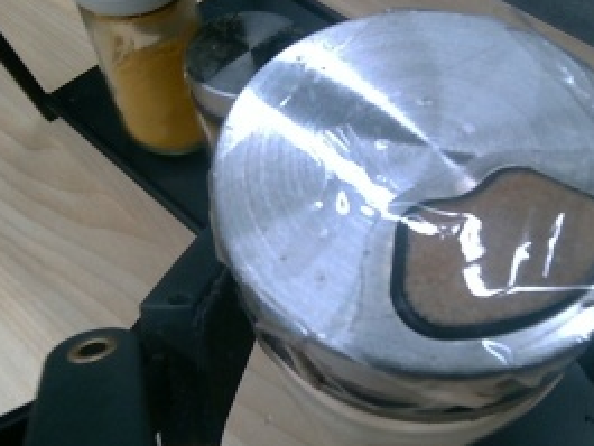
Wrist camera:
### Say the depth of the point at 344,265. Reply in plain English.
6.8 cm, roughly.

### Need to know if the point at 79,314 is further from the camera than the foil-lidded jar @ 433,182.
Yes

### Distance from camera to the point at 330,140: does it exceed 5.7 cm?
Yes

